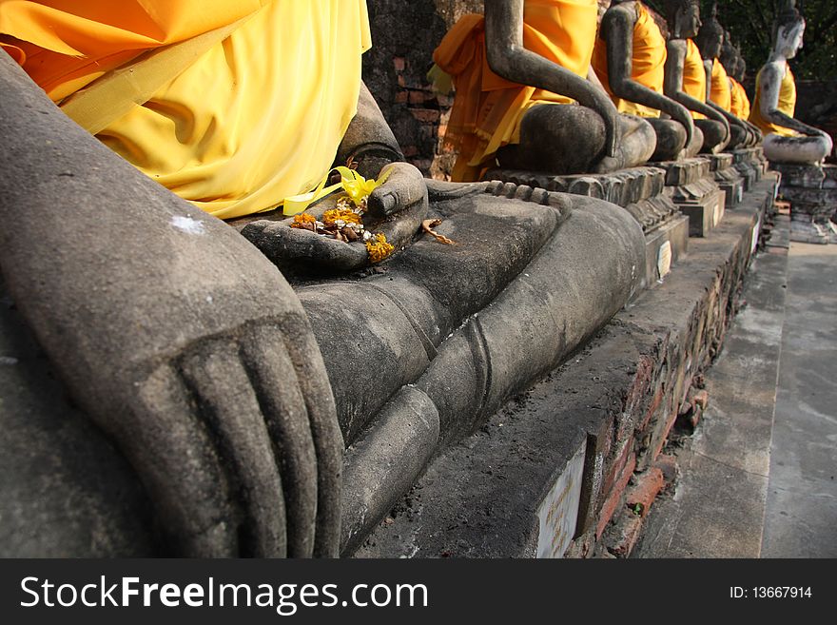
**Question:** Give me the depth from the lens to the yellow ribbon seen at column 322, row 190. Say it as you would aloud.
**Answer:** Four feet

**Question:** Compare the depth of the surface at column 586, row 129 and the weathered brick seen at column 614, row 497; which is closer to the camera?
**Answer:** The weathered brick seen at column 614, row 497

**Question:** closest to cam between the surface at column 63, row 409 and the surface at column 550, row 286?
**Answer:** The surface at column 63, row 409

